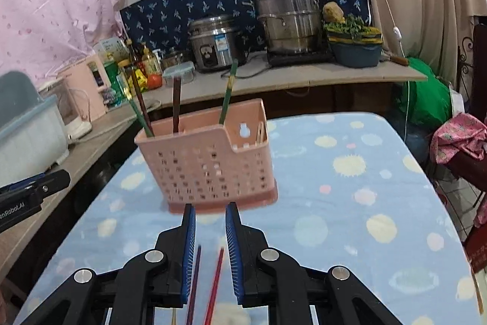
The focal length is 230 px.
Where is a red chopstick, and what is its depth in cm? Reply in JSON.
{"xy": [207, 315], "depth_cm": 22.1}
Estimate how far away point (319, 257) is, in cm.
24.0
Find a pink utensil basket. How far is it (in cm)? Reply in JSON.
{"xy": [207, 161], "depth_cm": 31.6}
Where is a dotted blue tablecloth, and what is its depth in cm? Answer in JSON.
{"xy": [376, 195], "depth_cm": 28.2}
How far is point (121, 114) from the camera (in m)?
0.781
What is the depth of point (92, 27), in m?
1.022
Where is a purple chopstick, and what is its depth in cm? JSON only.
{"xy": [189, 319], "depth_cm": 22.0}
